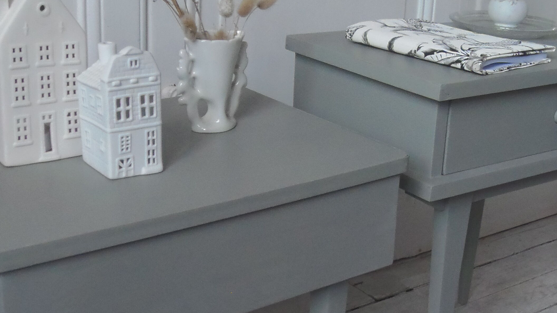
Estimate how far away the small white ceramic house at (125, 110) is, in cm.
82.4
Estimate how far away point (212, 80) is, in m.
0.945
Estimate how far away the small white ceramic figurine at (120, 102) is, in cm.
82.4
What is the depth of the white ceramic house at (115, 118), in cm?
82.4
